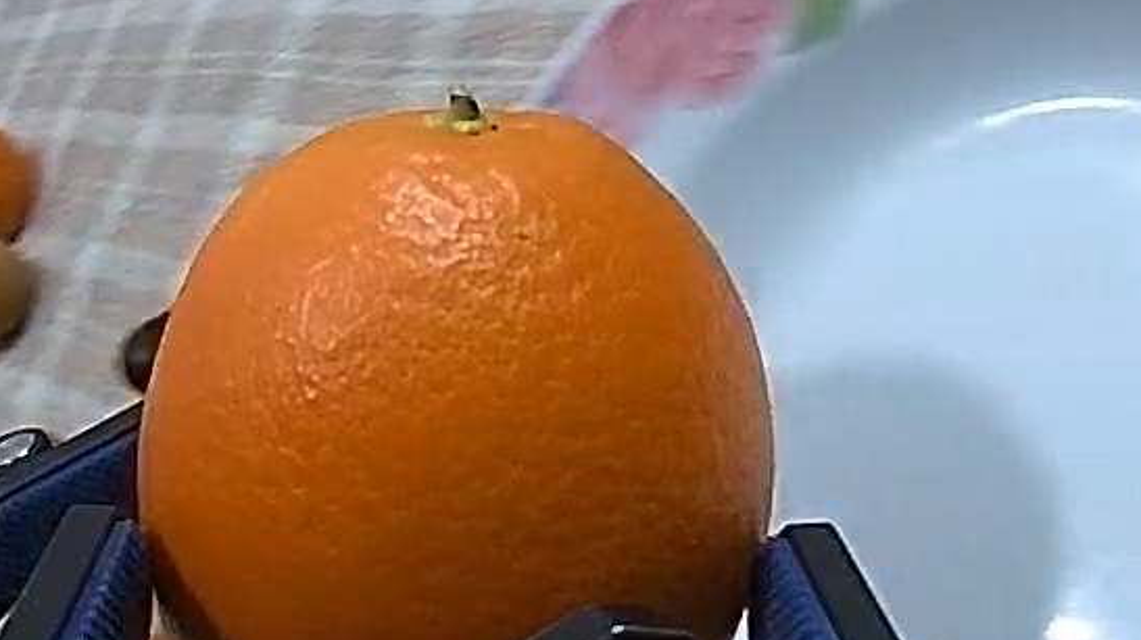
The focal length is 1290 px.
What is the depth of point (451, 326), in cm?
10.5
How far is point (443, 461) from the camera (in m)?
0.103
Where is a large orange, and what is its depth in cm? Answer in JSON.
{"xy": [453, 390], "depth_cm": 10.4}
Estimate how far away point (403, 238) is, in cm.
10.9
